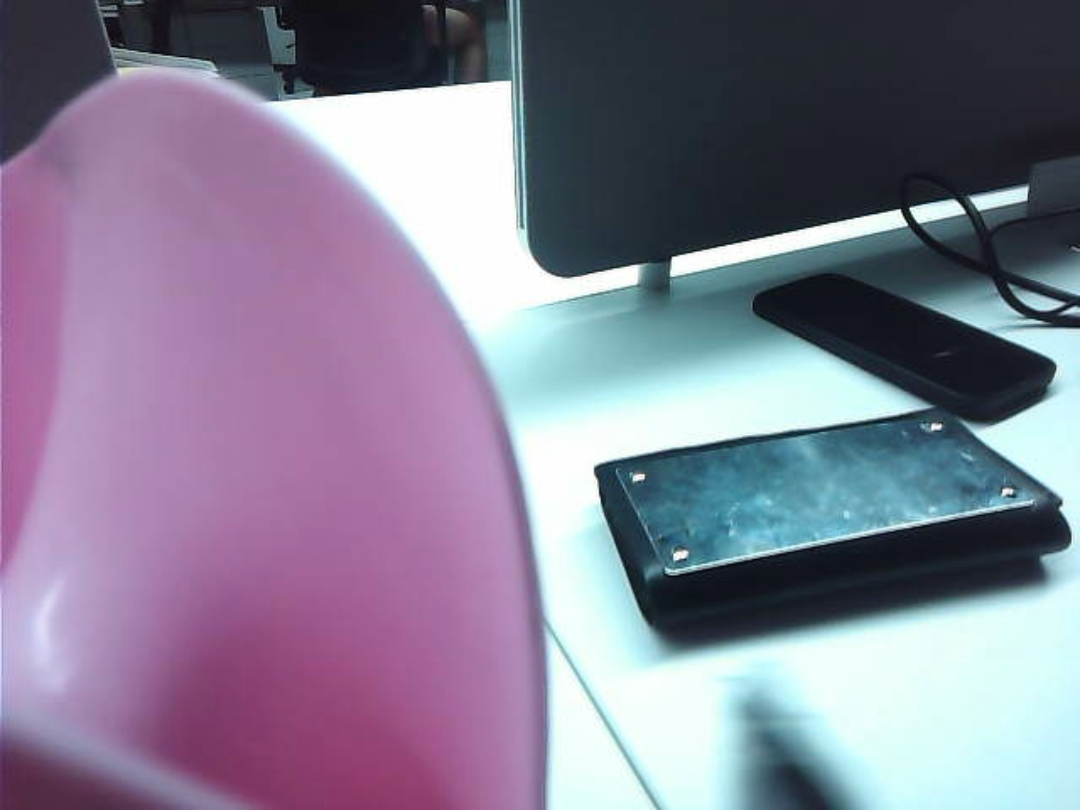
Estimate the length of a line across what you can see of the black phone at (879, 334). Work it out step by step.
Physical size ~ 16.9 cm
Endpoints: (771, 289), (1035, 400)
Apparent size = sqrt((1035 - 771)**2 + (400 - 289)**2) = 286 px
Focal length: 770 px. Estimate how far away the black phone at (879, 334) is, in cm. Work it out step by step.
Depth = focal length * physical size / apparent size = 770 * 16.9 / 286 = 45.5 cm
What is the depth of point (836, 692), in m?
0.261
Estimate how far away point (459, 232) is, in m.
0.636
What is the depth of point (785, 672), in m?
0.268
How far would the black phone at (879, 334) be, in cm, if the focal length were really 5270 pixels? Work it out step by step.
Depth = focal length * physical size / apparent size = 5270 * 16.9 / 286 = 311.4 cm
